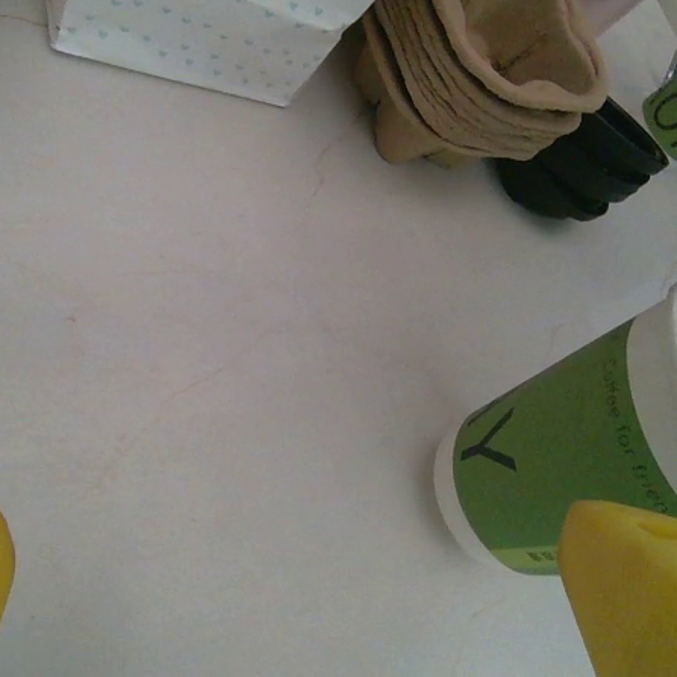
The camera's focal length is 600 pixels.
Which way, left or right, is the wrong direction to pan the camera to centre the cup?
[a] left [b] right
a
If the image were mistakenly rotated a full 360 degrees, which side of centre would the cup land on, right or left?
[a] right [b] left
a
